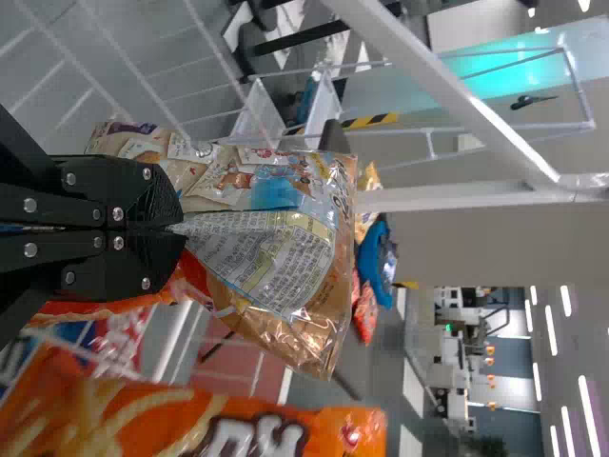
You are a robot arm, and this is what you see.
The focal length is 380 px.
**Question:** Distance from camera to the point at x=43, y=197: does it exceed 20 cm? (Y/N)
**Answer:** N.

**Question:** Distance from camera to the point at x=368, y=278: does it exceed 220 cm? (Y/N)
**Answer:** N.

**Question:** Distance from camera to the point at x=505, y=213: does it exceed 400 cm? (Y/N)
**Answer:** N.

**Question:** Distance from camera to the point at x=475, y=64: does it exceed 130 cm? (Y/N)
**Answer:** Y.

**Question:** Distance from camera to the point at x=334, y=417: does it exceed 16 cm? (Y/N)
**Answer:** Y.

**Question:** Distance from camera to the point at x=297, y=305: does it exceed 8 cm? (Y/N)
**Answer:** Y.

